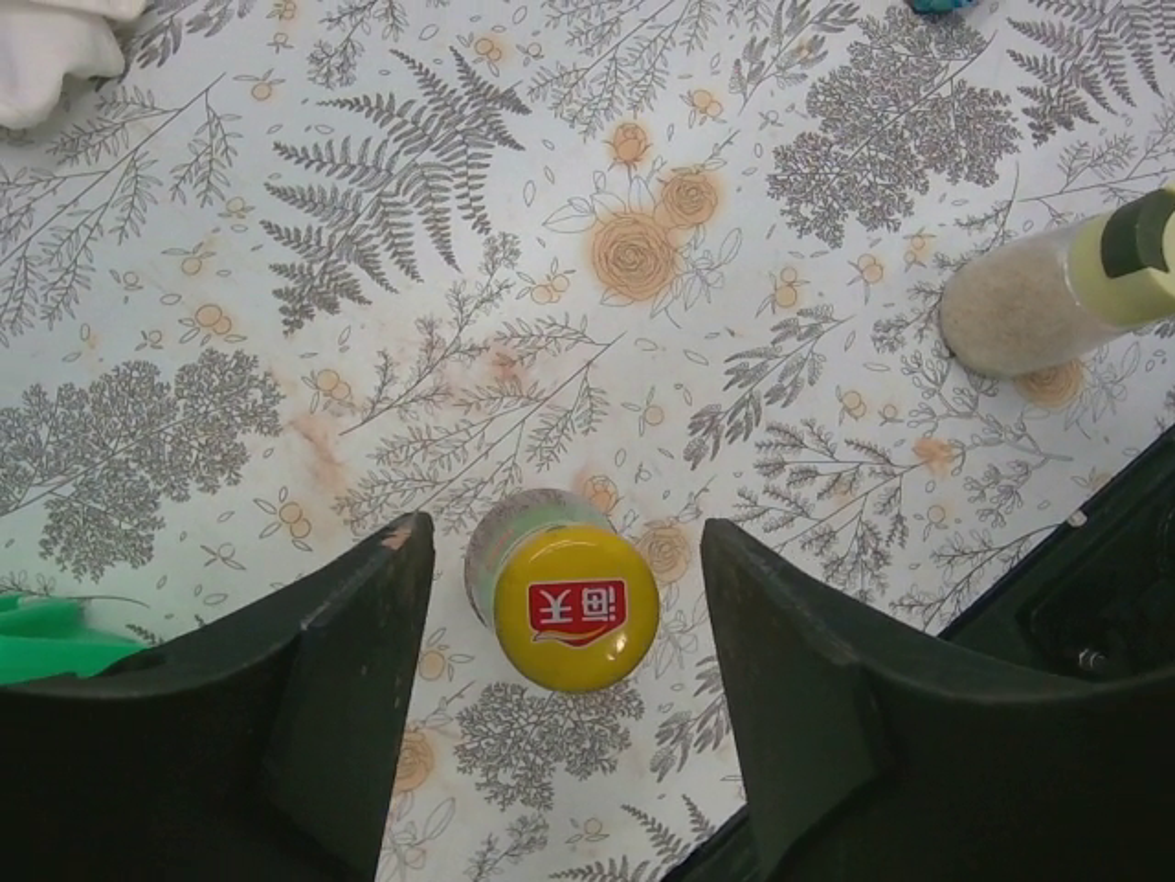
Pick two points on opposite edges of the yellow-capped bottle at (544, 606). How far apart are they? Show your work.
Real span ~ 3.0 cm
Opposite edges: (503, 645), (618, 537)
Apparent span = sqrt((618 - 503)**2 + (645 - 537)**2) = 158 px
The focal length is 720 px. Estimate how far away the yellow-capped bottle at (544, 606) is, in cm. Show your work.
Depth = focal length * real span / apparent span = 720 * 3.0 / 158 = 13.7 cm
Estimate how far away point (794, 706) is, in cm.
9.2
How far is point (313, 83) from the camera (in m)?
0.333
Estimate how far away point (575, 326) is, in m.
0.337
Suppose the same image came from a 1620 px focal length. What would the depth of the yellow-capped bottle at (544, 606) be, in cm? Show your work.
Depth = focal length * real span / apparent span = 1620 * 3.0 / 158 = 30.8 cm
